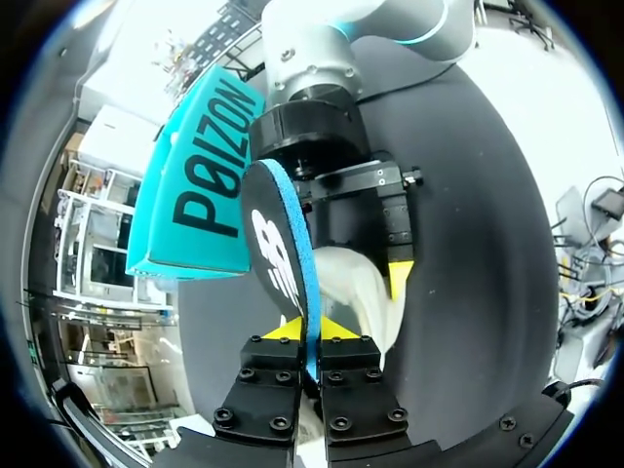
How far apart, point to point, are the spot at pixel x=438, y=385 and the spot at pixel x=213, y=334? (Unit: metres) 0.374 metres
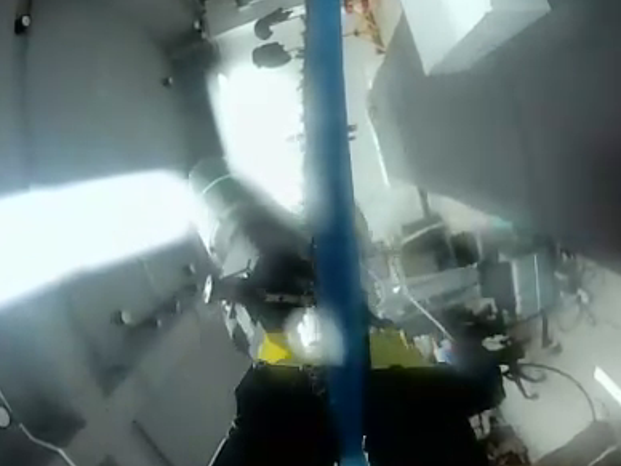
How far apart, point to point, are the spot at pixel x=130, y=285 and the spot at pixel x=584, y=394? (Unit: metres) 3.638 metres
